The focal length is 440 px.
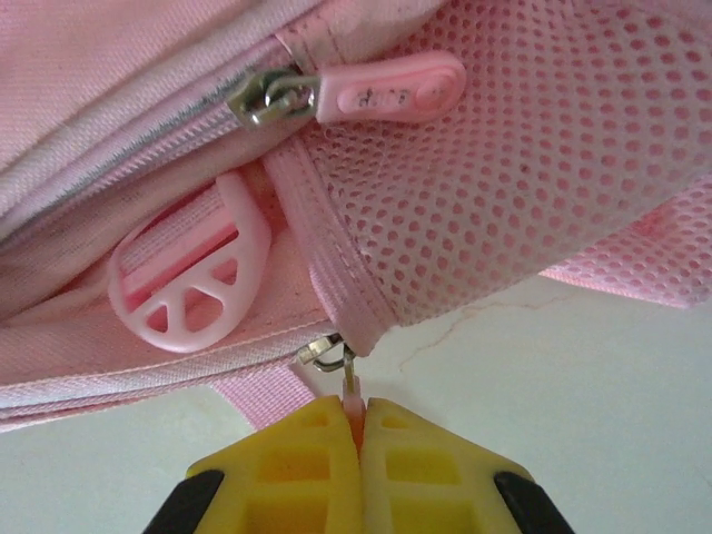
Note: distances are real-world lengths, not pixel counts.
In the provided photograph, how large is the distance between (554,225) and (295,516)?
6.4 centimetres

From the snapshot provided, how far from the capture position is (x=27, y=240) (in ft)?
0.267

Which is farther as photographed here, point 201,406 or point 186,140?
point 201,406

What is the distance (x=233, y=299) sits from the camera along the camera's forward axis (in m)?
0.080

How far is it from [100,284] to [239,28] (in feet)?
0.185

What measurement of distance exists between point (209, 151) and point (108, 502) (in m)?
0.155

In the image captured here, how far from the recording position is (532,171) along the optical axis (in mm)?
79

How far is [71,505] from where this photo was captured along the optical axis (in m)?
0.167

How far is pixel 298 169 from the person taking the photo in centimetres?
8.3

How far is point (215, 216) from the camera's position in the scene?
0.271ft

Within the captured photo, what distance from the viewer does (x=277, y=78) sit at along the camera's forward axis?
2.75 inches

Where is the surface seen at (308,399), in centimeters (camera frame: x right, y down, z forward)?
(-1.5, 4.4, 14.4)

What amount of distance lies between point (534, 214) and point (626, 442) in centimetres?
10.6

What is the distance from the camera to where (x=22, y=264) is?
0.084m

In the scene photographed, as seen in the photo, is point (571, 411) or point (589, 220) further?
point (571, 411)

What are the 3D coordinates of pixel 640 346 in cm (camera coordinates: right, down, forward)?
(9.0, 2.5, 13.6)

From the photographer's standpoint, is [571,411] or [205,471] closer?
[205,471]

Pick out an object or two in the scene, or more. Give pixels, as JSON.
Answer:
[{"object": "mesh side pocket", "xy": [523, 179]}]
